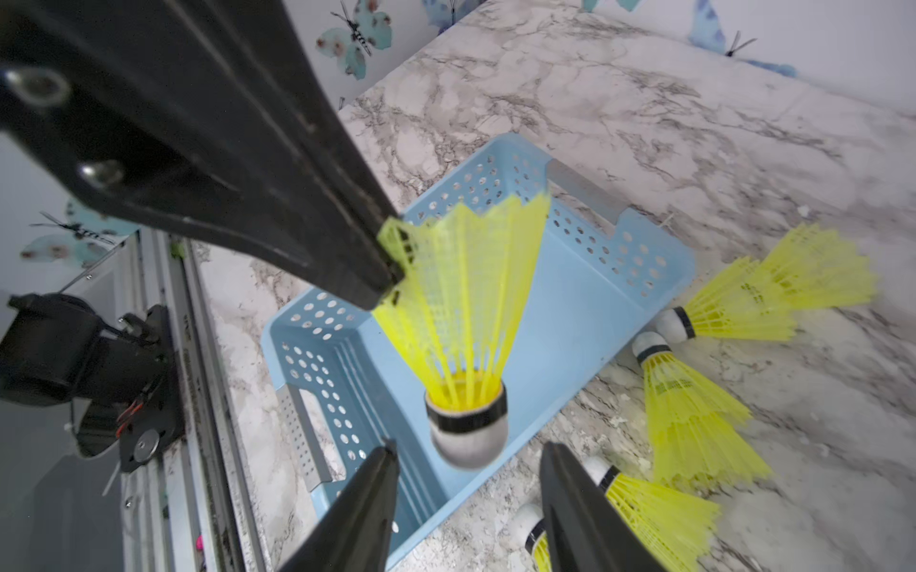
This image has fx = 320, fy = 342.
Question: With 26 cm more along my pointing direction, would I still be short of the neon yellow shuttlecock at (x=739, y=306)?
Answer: no

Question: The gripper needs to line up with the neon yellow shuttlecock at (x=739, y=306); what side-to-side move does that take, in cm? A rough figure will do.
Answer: 21 cm right

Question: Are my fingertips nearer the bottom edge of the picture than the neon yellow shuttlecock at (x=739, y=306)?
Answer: yes

